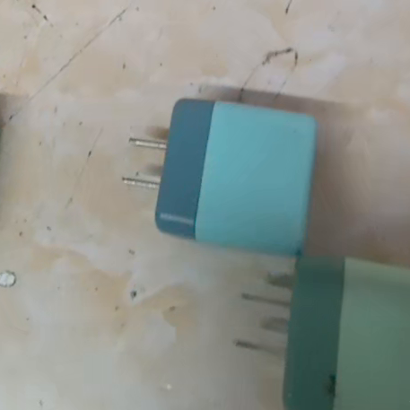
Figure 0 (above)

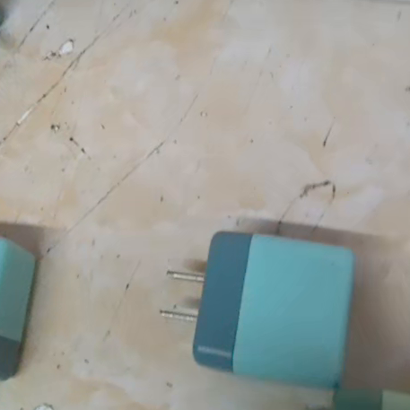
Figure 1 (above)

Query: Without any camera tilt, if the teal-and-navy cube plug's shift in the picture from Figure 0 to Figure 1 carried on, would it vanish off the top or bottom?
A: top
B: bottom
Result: B
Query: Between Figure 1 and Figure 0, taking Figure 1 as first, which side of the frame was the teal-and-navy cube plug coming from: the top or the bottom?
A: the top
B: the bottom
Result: B
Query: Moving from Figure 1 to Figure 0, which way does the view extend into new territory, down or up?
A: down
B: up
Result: A
